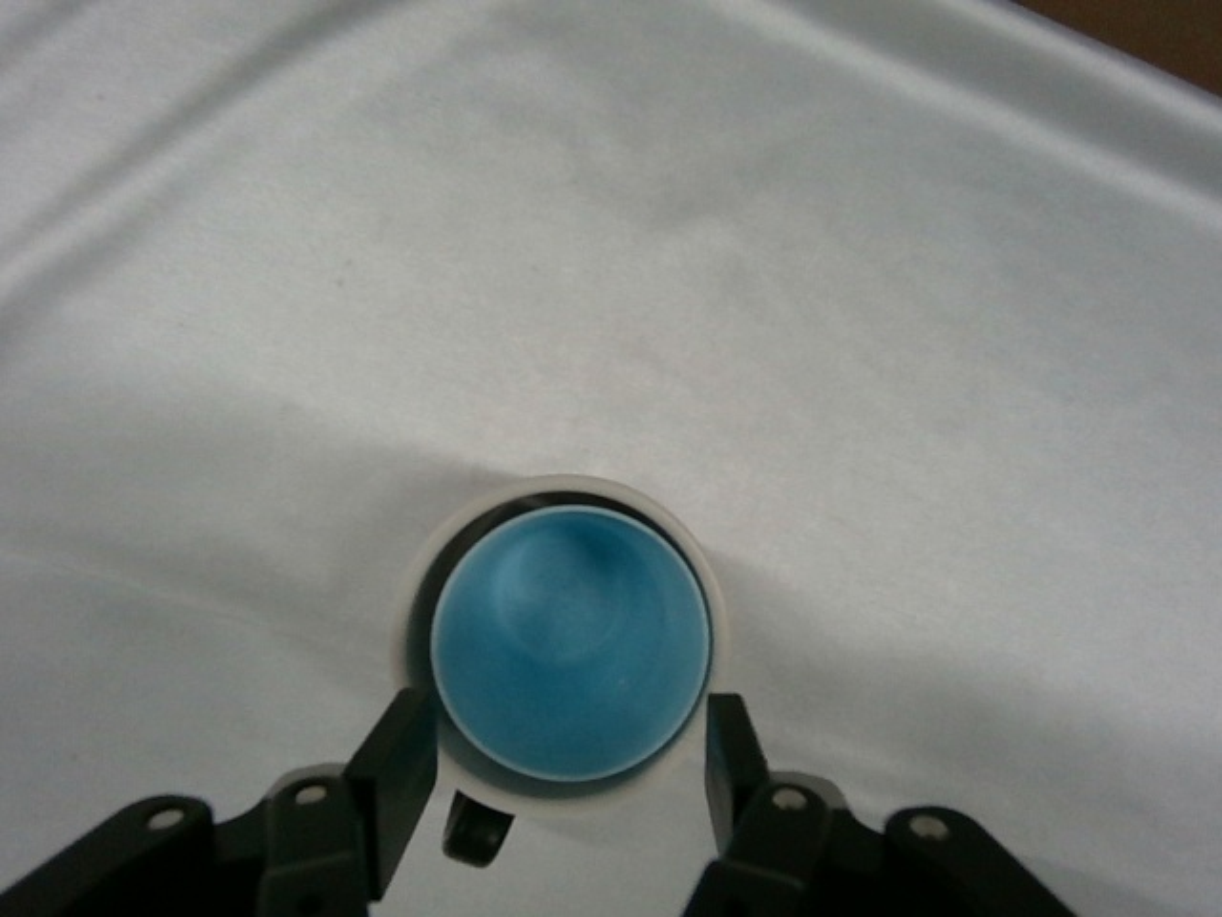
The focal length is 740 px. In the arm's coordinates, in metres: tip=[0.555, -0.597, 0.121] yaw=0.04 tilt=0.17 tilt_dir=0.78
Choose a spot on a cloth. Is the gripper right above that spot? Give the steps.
Cloth: at (850, 277)
Where the gripper would land: (552, 641)
Offset right in the picture ≈ 0.124 m
Offset up in the picture ≈ 0.141 m
Picture right, in the arm's axes = (cos(yaw), sin(yaw)) = (cos(0.04), sin(0.04)) = (0.999, 0.040)
Picture up, in the arm's axes = (-sin(yaw), cos(yaw)) = (-0.040, 0.999)
Move = offset right × picture right + offset up × picture up = 0.124 × (0.999, 0.040) + 0.141 × (-0.040, 0.999) = (0.118, 0.146) m
Goal = tip + move = (0.555, -0.597) + (0.118, 0.146) = (0.673, -0.451) m
Length of the move = √(0.118² + 0.146²) = 0.188 m
Lined up (within 0.02 m)? 0.188 ≥ 0.02, so no
